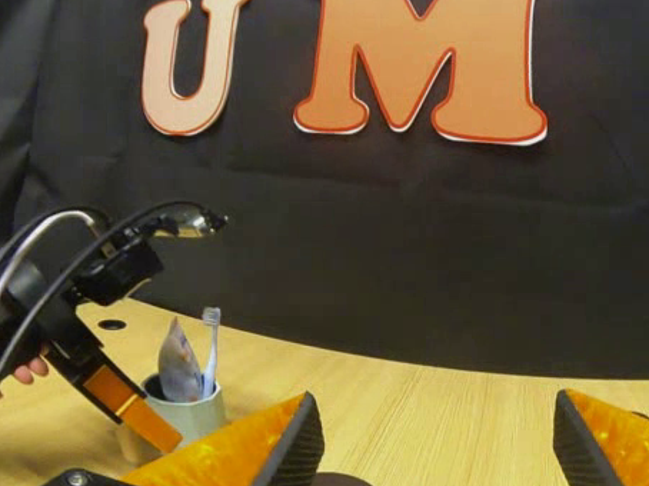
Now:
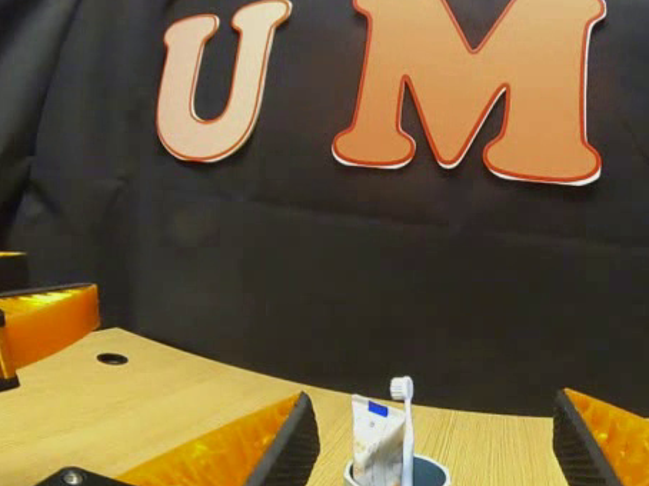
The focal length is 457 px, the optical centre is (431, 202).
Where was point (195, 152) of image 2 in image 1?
[176, 126]
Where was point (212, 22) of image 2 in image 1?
[184, 4]
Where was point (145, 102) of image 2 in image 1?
[131, 82]
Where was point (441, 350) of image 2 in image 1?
[405, 308]
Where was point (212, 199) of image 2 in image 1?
[194, 169]
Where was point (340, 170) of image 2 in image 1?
[303, 138]
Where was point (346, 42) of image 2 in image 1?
[303, 16]
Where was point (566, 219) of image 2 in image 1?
[517, 179]
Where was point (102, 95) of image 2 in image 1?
[91, 80]
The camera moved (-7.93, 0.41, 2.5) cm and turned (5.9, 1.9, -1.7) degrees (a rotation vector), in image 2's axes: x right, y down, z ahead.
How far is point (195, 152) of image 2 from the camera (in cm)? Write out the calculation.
In image 1: (176, 126)
Lens distortion: too large to triangulate
Estimated depth ≈ 67.6 cm
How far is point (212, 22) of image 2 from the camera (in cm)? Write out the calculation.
In image 1: (184, 4)
Lens distortion: too large to triangulate
Estimated depth ≈ 67.8 cm
